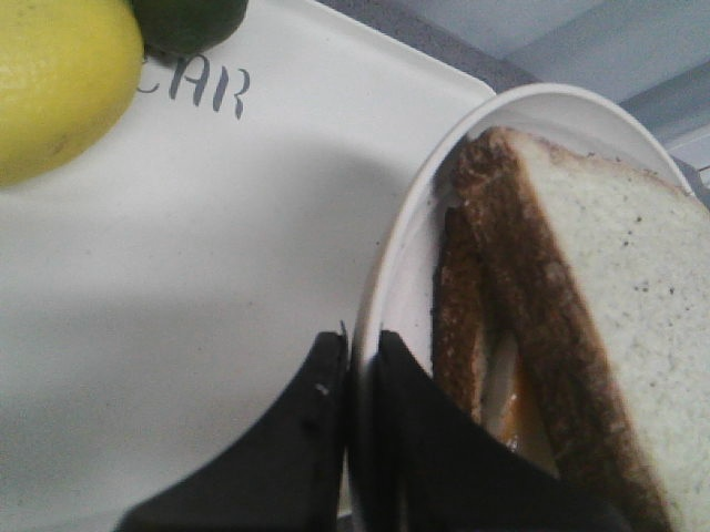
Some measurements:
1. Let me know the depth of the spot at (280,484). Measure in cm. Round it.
6 cm
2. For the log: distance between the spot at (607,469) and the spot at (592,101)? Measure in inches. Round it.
5 in
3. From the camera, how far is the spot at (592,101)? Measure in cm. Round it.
19 cm
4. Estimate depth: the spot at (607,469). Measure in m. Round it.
0.12 m
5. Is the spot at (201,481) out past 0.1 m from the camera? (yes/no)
no
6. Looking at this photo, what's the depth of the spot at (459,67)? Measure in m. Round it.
0.44 m
